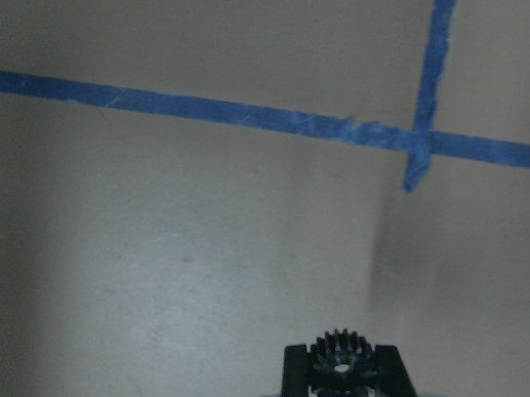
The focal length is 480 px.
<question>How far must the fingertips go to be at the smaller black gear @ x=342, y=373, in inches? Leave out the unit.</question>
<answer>0.4</answer>
